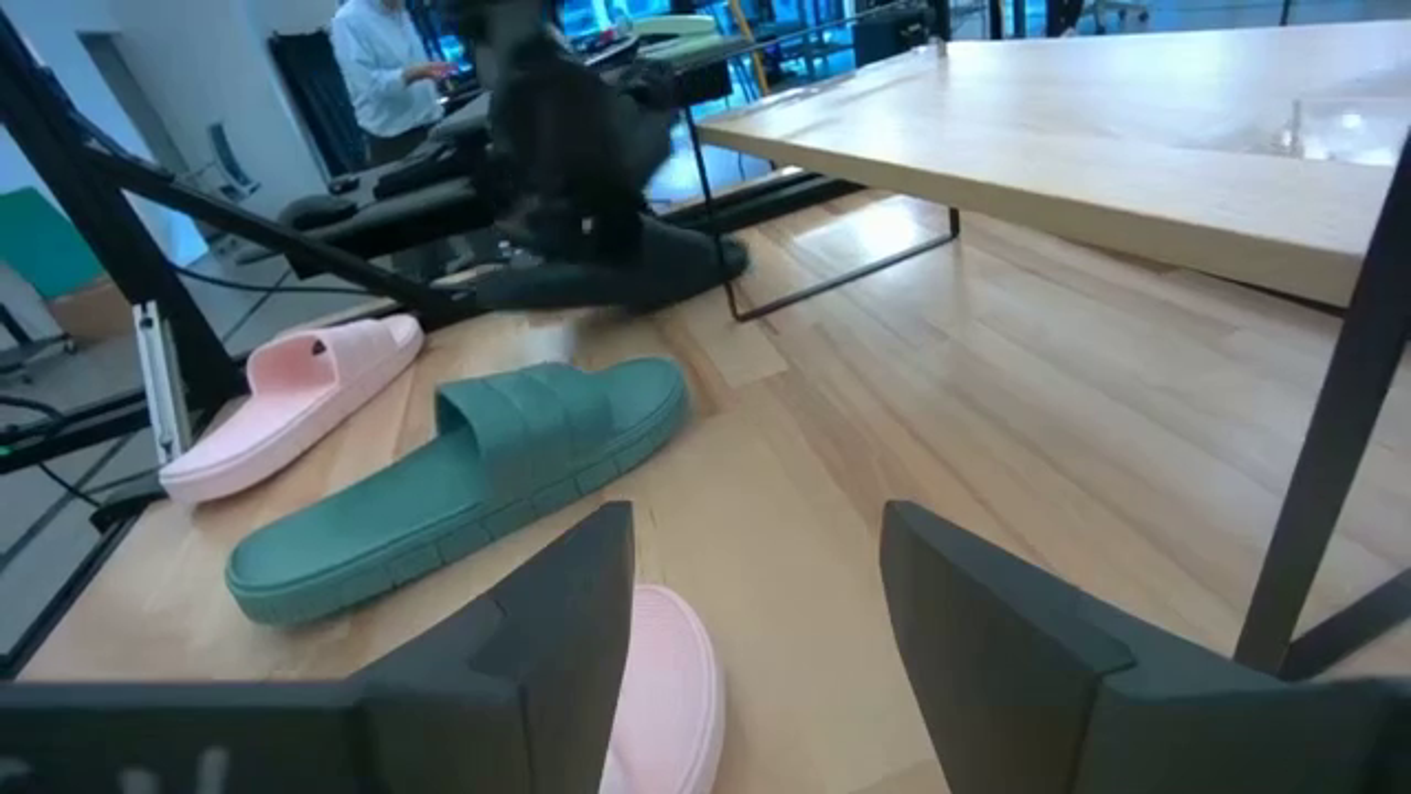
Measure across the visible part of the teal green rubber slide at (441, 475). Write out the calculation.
Actual span ≈ 26.2 cm
Endpoints: (227, 583), (670, 361)
Span in pixels = √((670 - 227)² + (583 - 361)²) = 496 px
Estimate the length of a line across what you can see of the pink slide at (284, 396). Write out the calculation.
Actual span ≈ 20.8 cm
Endpoints: (167, 491), (380, 320)
Span in pixels = √((380 - 167)² + (491 - 320)²) = 273 px
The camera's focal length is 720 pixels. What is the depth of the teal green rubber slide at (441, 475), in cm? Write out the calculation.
Depth = focal length · actual span / span in pixels = 720 · 26.2 / 496 = 38.0 cm
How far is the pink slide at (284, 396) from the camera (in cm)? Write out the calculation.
Depth = focal length · actual span / span in pixels = 720 · 20.8 / 273 = 54.9 cm
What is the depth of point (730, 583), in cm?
31.5
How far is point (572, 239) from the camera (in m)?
0.55
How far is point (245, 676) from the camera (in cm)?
34.2
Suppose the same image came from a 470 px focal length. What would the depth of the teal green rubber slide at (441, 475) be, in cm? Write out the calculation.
Depth = focal length · actual span / span in pixels = 470 · 26.2 / 496 = 24.8 cm
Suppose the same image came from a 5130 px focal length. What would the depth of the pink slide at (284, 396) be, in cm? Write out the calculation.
Depth = focal length · actual span / span in pixels = 5130 · 20.8 / 273 = 390.9 cm
